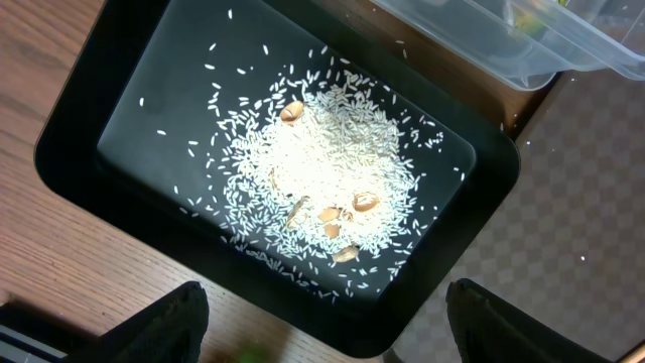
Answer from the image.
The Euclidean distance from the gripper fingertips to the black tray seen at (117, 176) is 8.6 in.
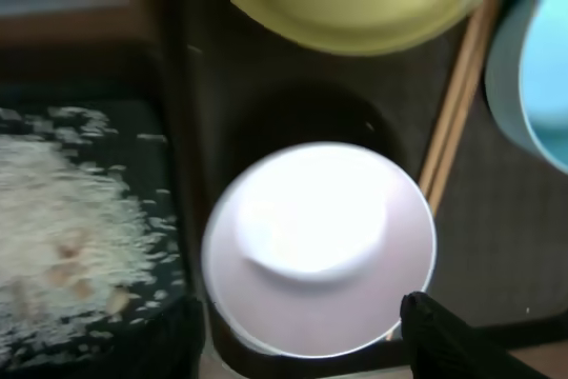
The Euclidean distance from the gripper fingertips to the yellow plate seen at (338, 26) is 6.2 in.
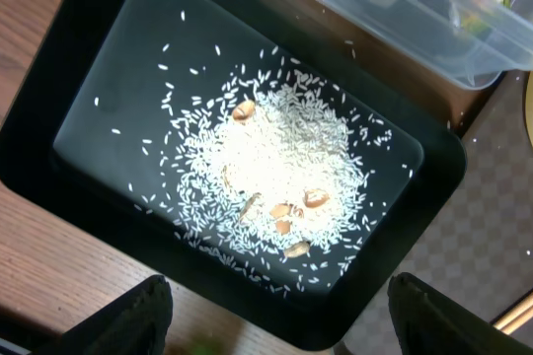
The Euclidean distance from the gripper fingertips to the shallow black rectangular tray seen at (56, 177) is 8.8 in.
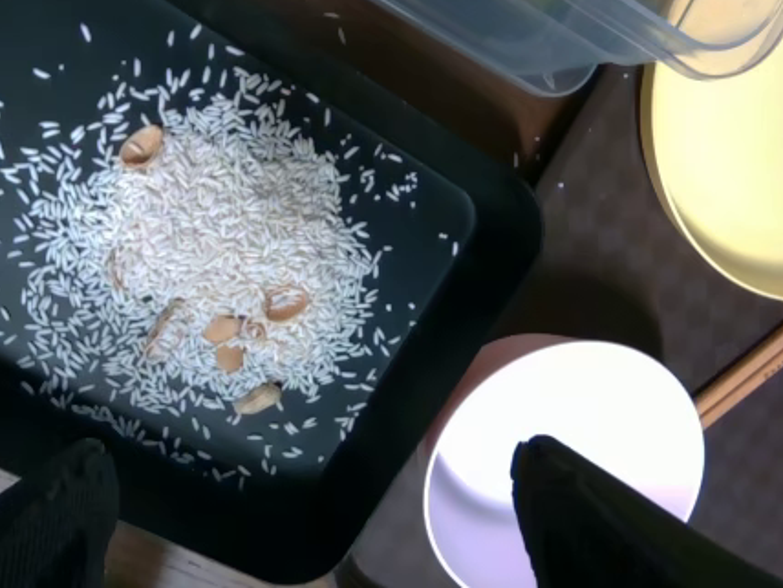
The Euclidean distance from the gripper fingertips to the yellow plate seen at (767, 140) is 11.3 in.
